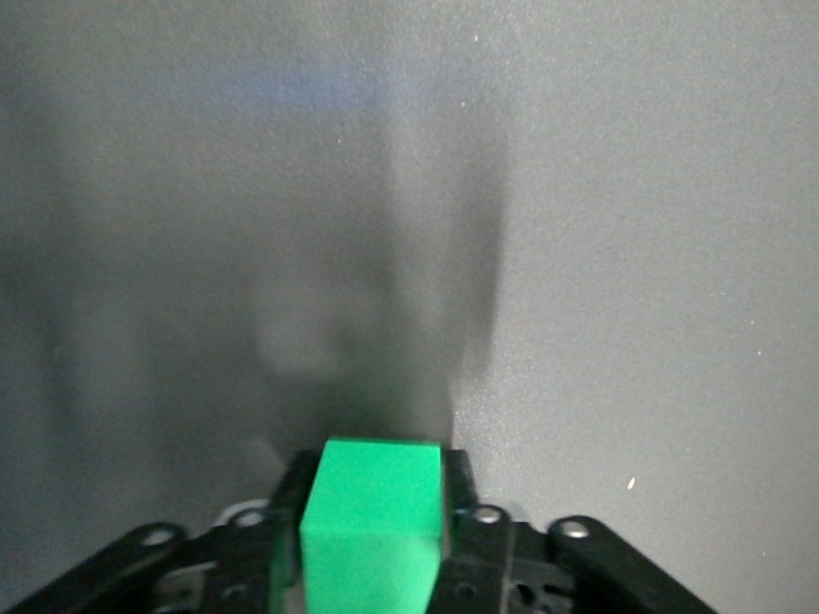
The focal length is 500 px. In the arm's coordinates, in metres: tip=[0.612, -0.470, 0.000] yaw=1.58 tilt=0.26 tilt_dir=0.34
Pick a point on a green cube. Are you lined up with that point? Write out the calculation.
Green cube: pixel (371, 530)
Where the gripper would land: (381, 488)
Error right in the image ≈ -0.003 m
Error up in the image ≈ 0.026 m, after correcting for the viewing angle (in raw pixels, the point is below the landing spot)
Image right, in the arm's axes = (cos(yaw), sin(yaw)) = (cos(1.58), sin(1.58)) = (-0.009, 1.000)
Image up, in the arm's axes = (-sin(yaw), cos(yaw)) = (-1.000, -0.009)
Move = error right × image right + error up × image up = -0.003 × (-0.009, 1.000) + 0.026 × (-1.000, -0.009) = (-0.026, -0.003) m
New position = tip + move = (0.612, -0.470) + (-0.026, -0.003) = (0.586, -0.473) m
Distance to move = √((-0.026)² + (-0.003)²) = 0.026 m
Lined up (within 0.02 m)? 0.026 ≥ 0.02, so no
